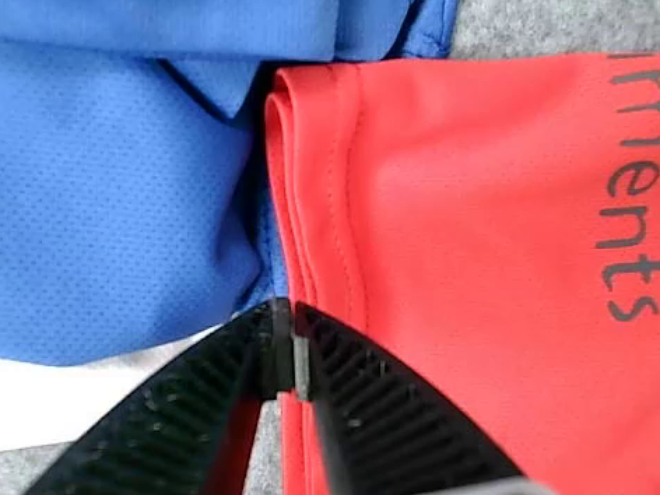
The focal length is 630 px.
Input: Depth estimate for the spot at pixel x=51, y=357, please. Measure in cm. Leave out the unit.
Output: 12.1
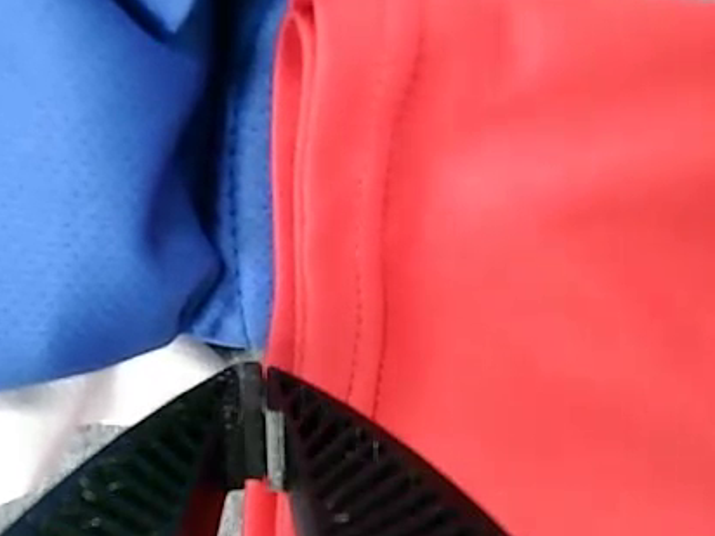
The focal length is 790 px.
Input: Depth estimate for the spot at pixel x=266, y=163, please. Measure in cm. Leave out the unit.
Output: 11.8
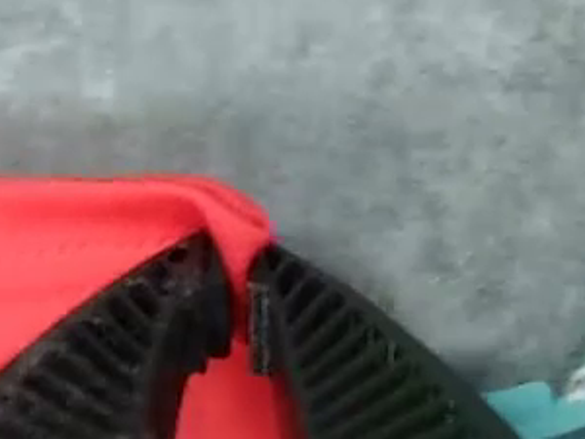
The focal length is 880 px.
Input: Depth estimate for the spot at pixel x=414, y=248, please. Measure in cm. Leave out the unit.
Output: 14.6
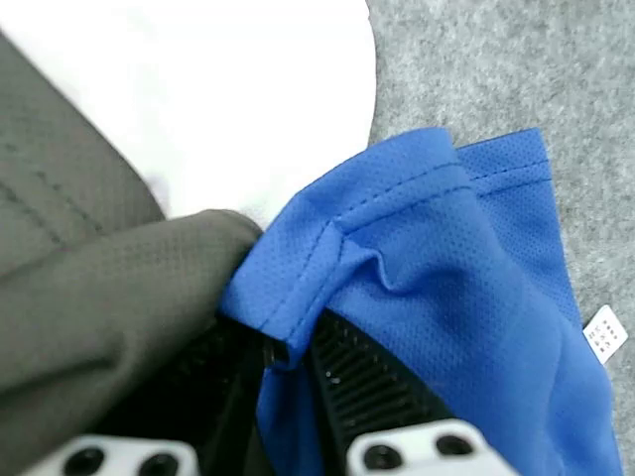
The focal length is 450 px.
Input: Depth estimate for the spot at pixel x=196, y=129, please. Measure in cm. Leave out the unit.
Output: 13.0
